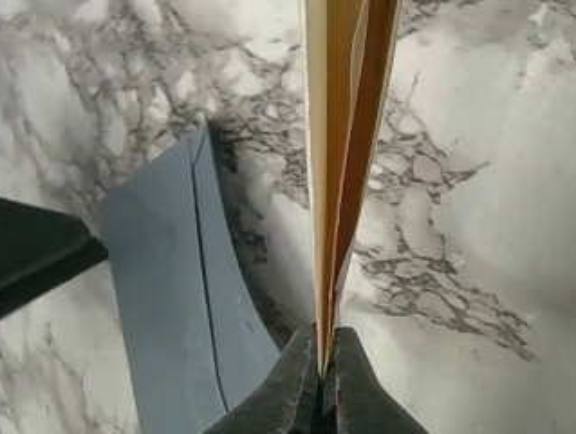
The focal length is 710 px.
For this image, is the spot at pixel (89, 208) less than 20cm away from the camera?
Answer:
No.
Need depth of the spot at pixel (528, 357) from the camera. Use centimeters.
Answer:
Somewhere near 19.8cm.
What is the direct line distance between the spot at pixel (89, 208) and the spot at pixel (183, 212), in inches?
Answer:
About 4.2in.
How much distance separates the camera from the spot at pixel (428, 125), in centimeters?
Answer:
Estimated at 22.5cm.
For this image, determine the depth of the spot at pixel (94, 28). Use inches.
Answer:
It's about 15.7in away.
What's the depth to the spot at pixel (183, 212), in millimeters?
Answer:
326mm from the camera.
